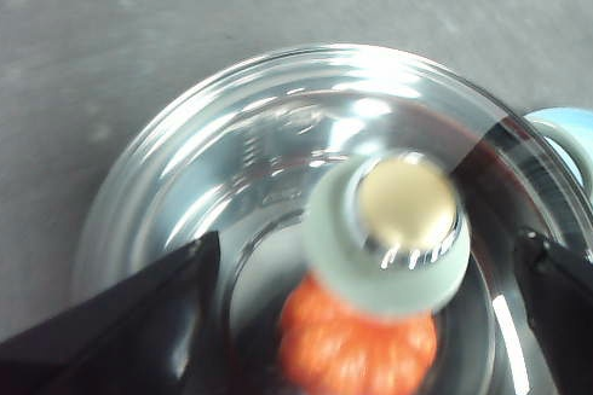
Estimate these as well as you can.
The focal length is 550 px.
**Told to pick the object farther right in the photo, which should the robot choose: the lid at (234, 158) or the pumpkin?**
the pumpkin

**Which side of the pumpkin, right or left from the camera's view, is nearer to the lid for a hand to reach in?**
left

